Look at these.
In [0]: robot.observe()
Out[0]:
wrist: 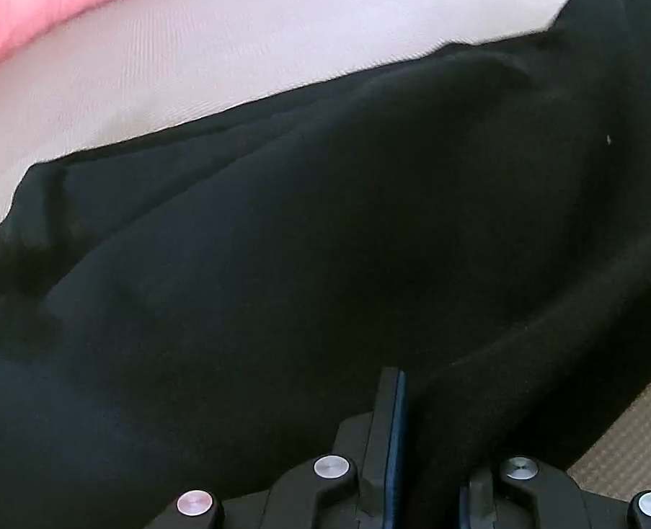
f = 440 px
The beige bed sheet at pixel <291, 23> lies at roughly 286 mm from the camera.
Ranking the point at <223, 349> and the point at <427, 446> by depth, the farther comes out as the point at <223, 349>.
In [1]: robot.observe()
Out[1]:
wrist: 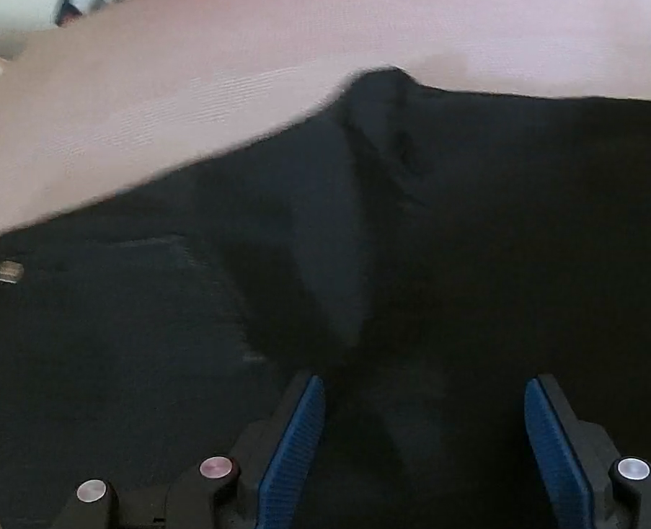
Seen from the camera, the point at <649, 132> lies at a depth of 167 mm.
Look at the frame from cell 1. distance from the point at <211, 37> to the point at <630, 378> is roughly 342 mm
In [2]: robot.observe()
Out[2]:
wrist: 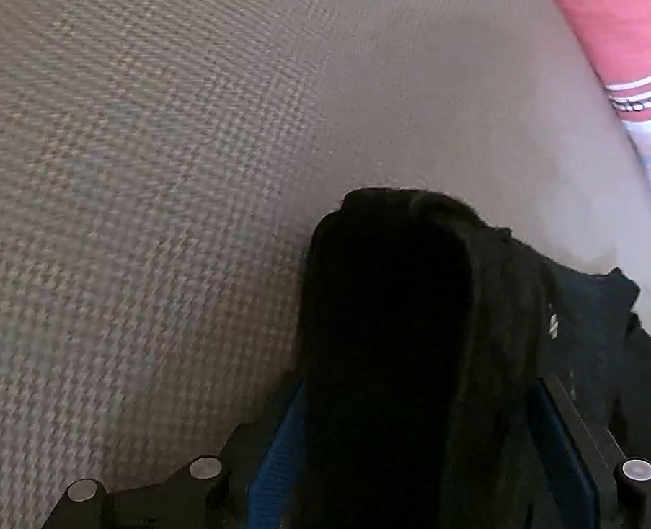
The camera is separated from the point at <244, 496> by 74 mm.
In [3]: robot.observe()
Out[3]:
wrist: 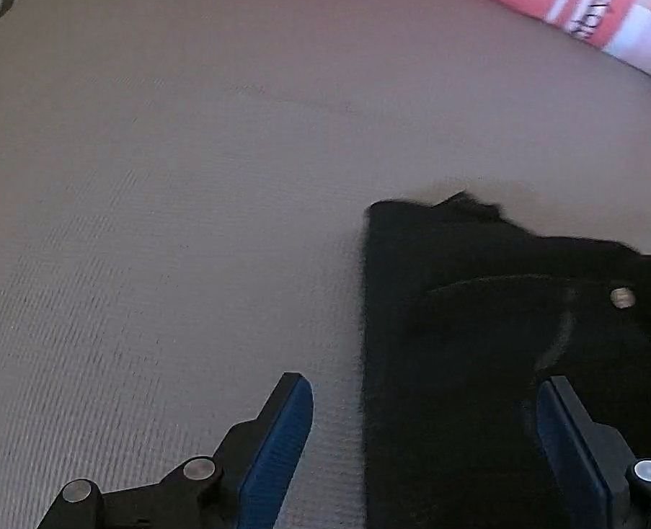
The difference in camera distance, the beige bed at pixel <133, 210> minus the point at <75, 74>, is -50 mm.
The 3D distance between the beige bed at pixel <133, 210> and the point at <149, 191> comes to 14 mm.
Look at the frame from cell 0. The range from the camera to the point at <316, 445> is 119 mm.
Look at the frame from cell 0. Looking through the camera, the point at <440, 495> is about 80 mm away.
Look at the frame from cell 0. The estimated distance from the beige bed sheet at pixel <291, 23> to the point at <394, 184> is 194 mm.
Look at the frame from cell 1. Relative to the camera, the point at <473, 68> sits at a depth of 227 mm.
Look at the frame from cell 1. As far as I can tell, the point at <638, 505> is 54 mm from the camera.
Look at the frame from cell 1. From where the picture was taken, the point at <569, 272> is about 138 mm away.
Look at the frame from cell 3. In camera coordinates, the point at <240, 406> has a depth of 167 mm.
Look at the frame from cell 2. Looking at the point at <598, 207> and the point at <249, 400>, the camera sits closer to the point at <249, 400>.
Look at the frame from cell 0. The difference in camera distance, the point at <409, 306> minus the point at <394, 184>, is -23 mm.
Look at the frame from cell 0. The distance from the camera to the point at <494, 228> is 153 mm.
